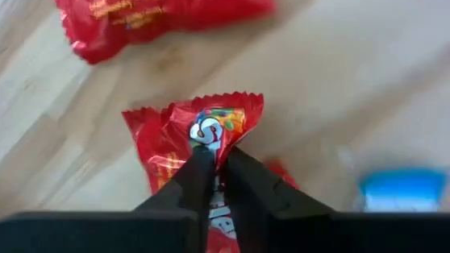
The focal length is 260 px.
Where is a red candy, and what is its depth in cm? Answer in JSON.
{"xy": [124, 2], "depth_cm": 9.3}
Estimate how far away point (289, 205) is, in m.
0.060
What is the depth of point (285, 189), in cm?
6.8
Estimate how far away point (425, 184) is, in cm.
10.2
